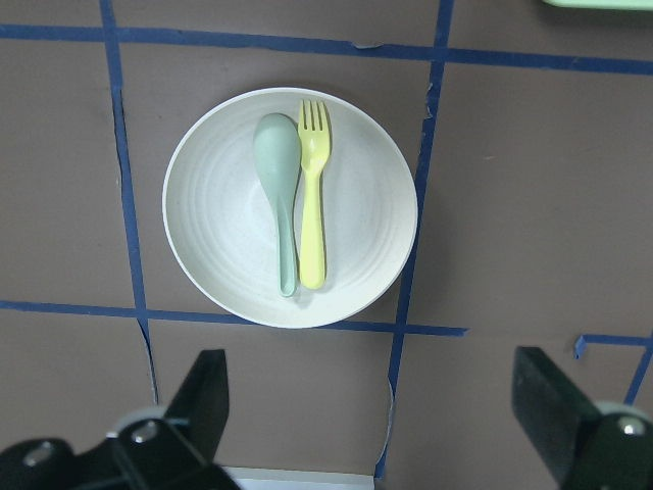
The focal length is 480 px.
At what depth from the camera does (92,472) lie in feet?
0.314

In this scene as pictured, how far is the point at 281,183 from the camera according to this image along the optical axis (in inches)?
14.50

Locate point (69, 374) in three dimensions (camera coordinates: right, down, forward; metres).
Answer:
(-0.261, 0.129, 0.468)

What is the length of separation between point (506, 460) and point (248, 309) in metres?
0.325

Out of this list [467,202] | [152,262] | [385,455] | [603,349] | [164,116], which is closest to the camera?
[164,116]

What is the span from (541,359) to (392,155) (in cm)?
25.0

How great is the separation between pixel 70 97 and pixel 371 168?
9.34 inches

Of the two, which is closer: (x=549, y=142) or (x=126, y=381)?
(x=549, y=142)

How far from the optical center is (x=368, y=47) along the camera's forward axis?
1.139ft

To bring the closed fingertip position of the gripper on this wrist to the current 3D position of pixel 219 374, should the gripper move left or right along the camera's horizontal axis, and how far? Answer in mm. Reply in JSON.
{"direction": "left", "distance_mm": 44}

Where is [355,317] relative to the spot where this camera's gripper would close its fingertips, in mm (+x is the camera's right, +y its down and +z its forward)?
(8, 30, 281)

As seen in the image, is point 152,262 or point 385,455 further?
point 385,455

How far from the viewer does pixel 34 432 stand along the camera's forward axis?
1.643ft

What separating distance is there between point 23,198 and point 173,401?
365 mm

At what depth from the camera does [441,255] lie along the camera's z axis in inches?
16.29

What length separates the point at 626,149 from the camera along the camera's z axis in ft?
1.225

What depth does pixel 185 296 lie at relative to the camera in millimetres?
433

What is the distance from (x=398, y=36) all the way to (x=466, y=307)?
0.238 meters

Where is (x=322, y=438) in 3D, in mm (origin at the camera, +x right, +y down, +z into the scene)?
(-12, 203, 497)

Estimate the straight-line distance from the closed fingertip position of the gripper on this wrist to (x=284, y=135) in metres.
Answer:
0.238

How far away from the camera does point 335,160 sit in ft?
1.255

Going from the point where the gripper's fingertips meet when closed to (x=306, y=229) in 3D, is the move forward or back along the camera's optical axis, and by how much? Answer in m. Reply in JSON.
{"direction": "forward", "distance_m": 0.233}

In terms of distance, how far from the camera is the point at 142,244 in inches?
16.23

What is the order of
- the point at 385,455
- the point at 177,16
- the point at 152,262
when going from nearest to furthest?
the point at 177,16, the point at 152,262, the point at 385,455

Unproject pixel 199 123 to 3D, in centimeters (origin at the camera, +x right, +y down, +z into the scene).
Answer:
(-9.8, -8.7, 34.5)

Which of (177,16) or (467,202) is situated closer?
(177,16)

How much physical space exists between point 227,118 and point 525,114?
0.748ft
